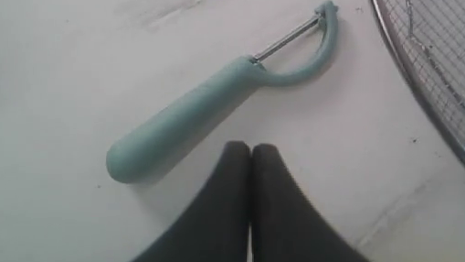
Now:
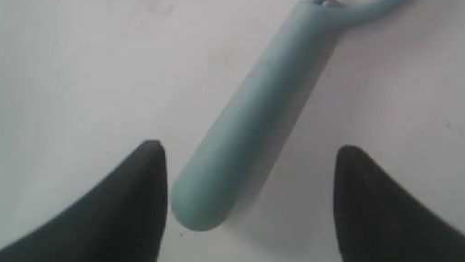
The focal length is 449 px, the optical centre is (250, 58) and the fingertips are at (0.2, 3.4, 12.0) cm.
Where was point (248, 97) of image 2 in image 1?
[189, 102]
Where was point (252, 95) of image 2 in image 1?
[192, 101]
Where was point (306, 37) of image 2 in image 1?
[237, 79]
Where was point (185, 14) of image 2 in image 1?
[165, 37]
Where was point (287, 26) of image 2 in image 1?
[228, 68]
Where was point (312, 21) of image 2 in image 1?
[245, 71]
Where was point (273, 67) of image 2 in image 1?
[211, 89]
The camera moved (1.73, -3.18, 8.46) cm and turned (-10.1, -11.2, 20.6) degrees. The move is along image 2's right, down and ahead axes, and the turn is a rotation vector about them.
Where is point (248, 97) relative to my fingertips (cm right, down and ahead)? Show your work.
In image 1: (189, 102)
Lens distortion: small
Corrected for the turn = (189, 102) rotated by (10.1, 11.2, -20.6) degrees = (281, 27)
Shift in y = 27 − 97 = -70 px
Pixels from centre = 27 − 58 = -31 px
Depth = (focal length × move down − pixels from centre × move ahead) ÷ shift = (449 × (-3.18) − (-31) × 8.46) ÷ (-70) = (-1427.82 − (-262.26)) ÷ (-70) = -1165.56 ÷ (-70) = 16.7 cm
Right of the camera = (x − centre x) × depth ÷ focal length = (248 − 250) × 16.7 ÷ 449 = -0.1 cm
Down from the camera = (y − centre y) × depth ÷ focal length = (97 − 58) × 16.7 ÷ 449 = 1.5 cm
Offset = (right, down, depth) − fingertips = (-0.1, 1.5, 16.7) − (0.2, 3.4, 12.0) = (-0.3, -1.9, 4.7) cm
Between the fingers? no
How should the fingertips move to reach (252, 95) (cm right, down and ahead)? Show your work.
In image 1: (192, 101)
Lens distortion: small
Corrected for the turn = (192, 101) rotated by (10.1, 11.2, -20.6) degrees = (283, 25)
Shift in y = 25 − 95 = -70 px
Pixels from centre = 25 − 58 = -33 px
Depth = (focal length × move down − pixels from centre × move ahead) ÷ shift = (449 × (-3.18) − (-33) × 8.46) ÷ (-70) = (-1427.82 − (-279.18)) ÷ (-70) = -1148.64 ÷ (-70) = 16.4 cm
Right of the camera = (x − centre x) × depth ÷ focal length = (252 − 250) × 16.4 ÷ 449 = 0.1 cm
Down from the camera = (y − centre y) × depth ÷ focal length = (95 − 58) × 16.4 ÷ 449 = 1.4 cm
Offset = (right, down, depth) − fingertips = (0.1, 1.4, 16.4) − (0.2, 3.4, 12.0) = (-0.1, -2.0, 4.4) cm
Between the fingers? no
